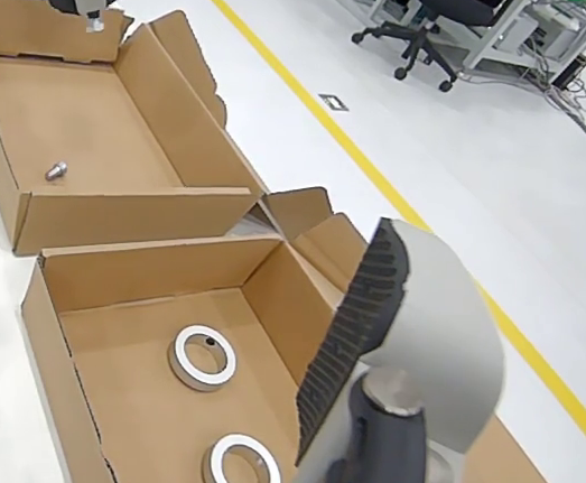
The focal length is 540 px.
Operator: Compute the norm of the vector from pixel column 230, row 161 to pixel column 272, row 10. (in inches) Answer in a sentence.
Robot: The direct distance between pixel column 230, row 161 and pixel column 272, row 10 works out to 118.4 inches.
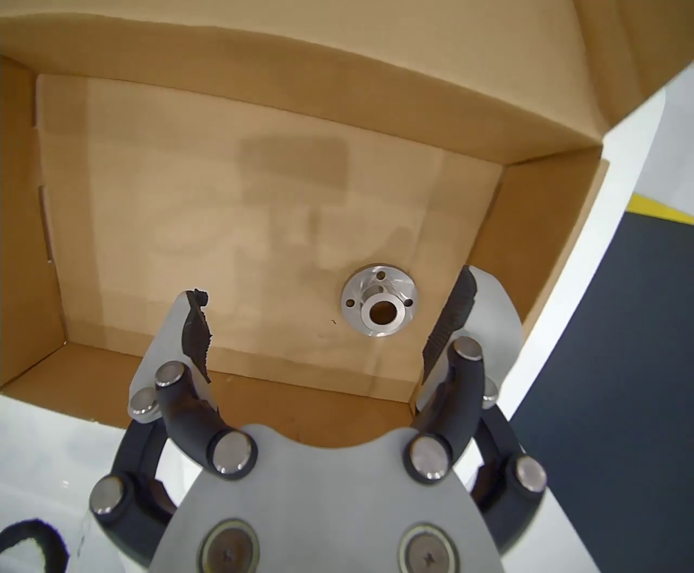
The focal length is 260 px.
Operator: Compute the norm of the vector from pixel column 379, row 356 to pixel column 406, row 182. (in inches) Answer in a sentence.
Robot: The direct distance between pixel column 379, row 356 and pixel column 406, row 182 works out to 5.3 inches.
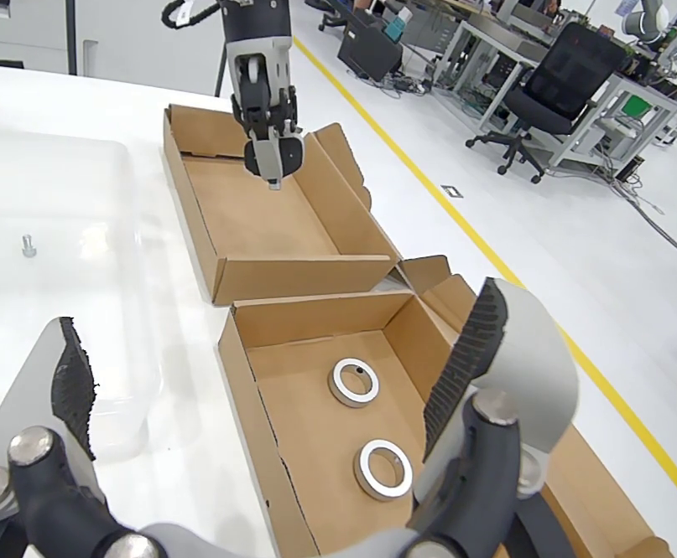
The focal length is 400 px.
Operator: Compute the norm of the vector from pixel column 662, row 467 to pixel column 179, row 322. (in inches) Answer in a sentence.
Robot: The direct distance between pixel column 662, row 467 and pixel column 179, row 322 works out to 81.4 inches.
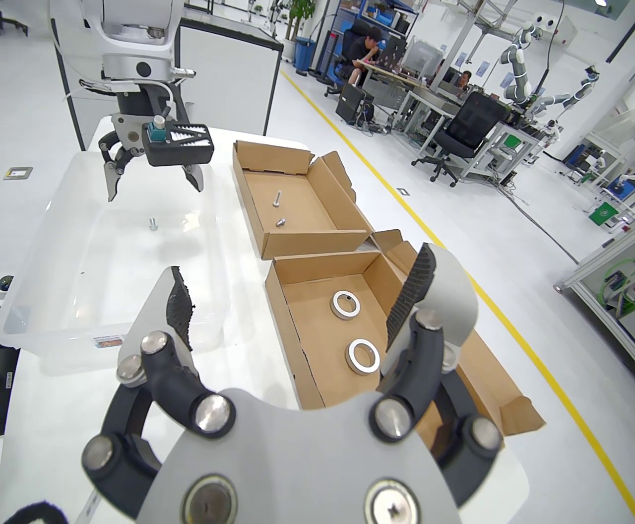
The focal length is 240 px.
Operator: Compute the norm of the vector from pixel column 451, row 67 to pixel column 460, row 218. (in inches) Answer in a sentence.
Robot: The direct distance between pixel column 451, row 67 and pixel column 460, row 218 works out to 128.5 inches.
